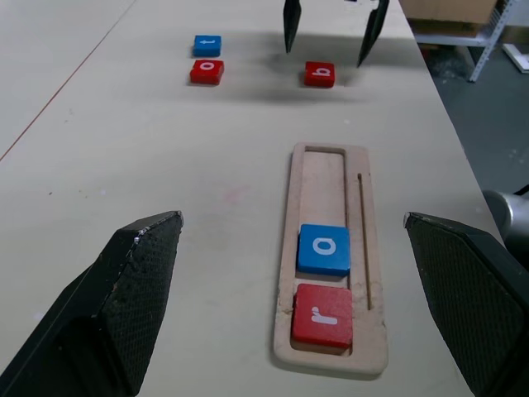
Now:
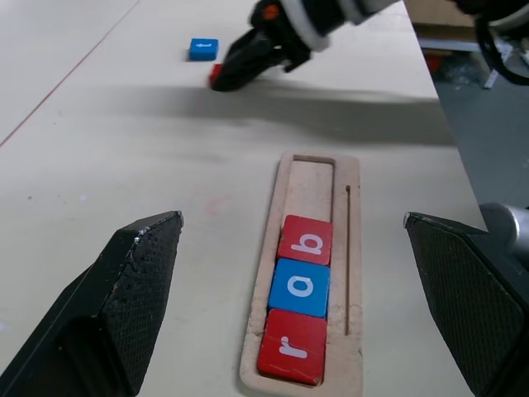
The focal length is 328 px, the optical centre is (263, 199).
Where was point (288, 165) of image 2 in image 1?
[300, 156]
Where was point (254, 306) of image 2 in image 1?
[281, 287]
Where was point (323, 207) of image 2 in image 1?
[337, 194]
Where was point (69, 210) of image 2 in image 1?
[91, 204]
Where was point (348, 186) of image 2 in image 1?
[359, 174]
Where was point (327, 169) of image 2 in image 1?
[338, 159]
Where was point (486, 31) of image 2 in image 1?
moved
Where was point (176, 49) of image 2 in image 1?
[180, 46]
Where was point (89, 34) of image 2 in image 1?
[91, 32]
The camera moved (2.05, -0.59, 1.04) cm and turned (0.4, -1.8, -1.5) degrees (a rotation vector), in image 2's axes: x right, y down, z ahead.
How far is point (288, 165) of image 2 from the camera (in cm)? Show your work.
In image 1: (300, 156)
Lens distortion: small
Without the rotation = (300, 156) rotated by (-0.4, 1.8, 1.5) degrees = (312, 159)
Disparity in x = 312 - 288 = 24 px
Pixels from centre = 312 - 263 = 49 px
Depth = (focal length × move right - pixels from centre × move ahead) / disparity = (328 × 2.05 - 49 × 1.04) / 24 = (672.4 - 50.96) / 24 = 621.44 / 24 = 25.9 cm
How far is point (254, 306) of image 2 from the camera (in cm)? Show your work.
In image 1: (281, 287)
Lens distortion: small
Without the rotation = (281, 287) rotated by (-0.4, 1.8, 1.5) degrees = (289, 290)
Disparity in x = 289 - 254 = 35 px
Pixels from centre = 289 - 263 = 26 px
Depth = (focal length × move right - pixels from centre × move ahead) / disparity = (328 × 2.05 - 26 × 1.04) / 35 = (672.4 - 27.04) / 35 = 645.36 / 35 = 18.4 cm
